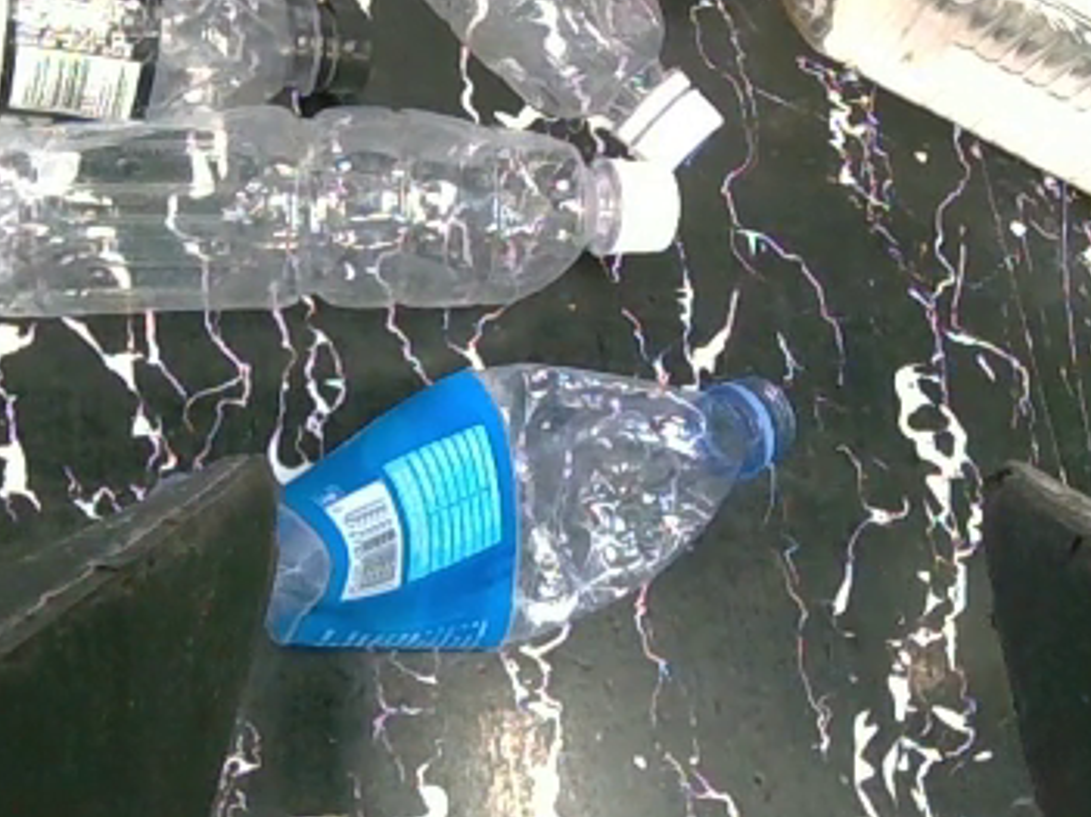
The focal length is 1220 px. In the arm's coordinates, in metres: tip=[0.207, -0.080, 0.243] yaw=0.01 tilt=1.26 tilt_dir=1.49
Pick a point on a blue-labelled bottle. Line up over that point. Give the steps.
Blue-labelled bottle: pixel (520, 495)
Where the gripper would land: (397, 670)
Gap right in the picture: about 0.024 m
Gap up in the picture: about 0.044 m
Picture right, in the arm's axes = (cos(yaw), sin(yaw)) = (cos(0.01), sin(0.01)) = (1.000, 0.010)
Picture up, in the arm's axes = (-sin(yaw), cos(yaw)) = (-0.010, 1.000)
Move = gap right * picture right + gap up * picture up = 0.024 * (1.000, 0.010) + 0.044 * (-0.010, 1.000) = (0.024, 0.044) m
Goal = tip + move = (0.207, -0.080) + (0.024, 0.044) = (0.231, -0.036) m
Distance to move = sqrt(0.024^2 + 0.044^2) = 0.050 m
Lined up already (within 0.02 m)? 0.050 >= 0.02, so no
